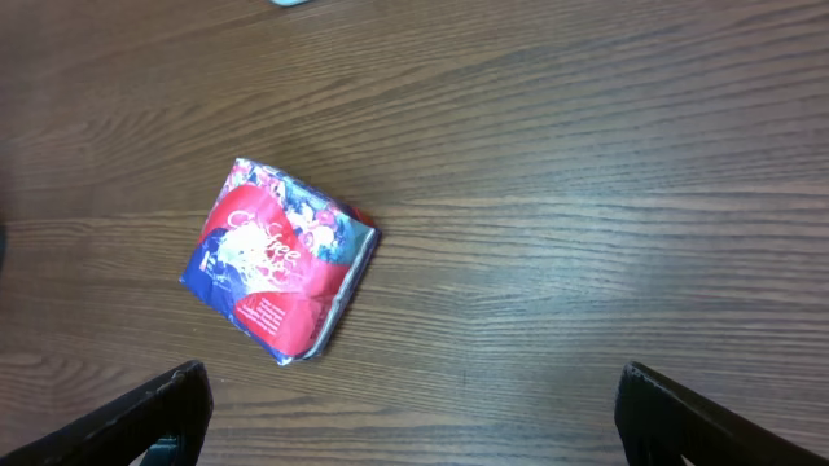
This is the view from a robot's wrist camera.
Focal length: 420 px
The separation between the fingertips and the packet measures 24 centimeters.
